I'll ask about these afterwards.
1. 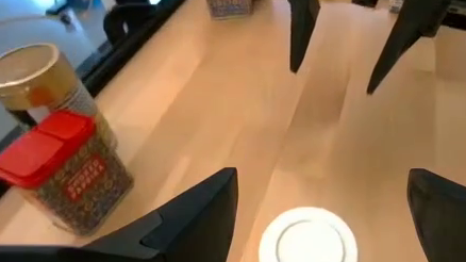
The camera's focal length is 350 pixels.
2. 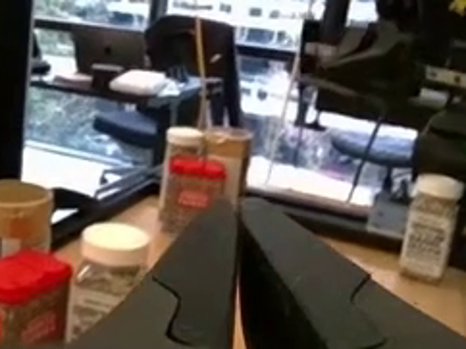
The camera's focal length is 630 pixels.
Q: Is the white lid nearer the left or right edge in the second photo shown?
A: left
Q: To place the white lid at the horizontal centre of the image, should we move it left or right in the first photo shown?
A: left
